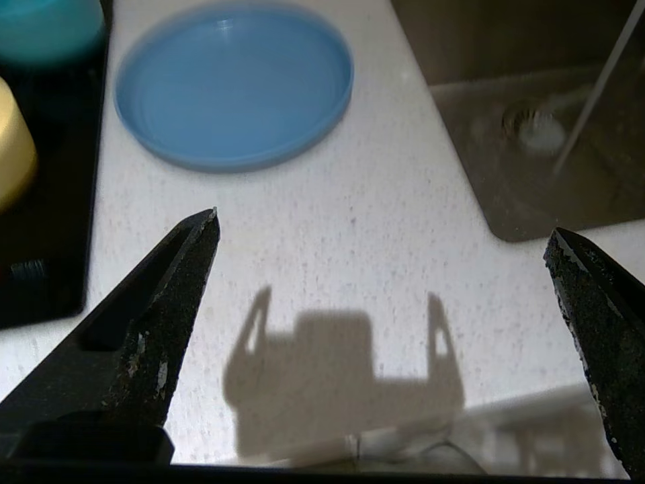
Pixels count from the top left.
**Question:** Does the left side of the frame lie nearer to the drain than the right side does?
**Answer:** No

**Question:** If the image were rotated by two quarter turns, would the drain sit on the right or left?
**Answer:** Left

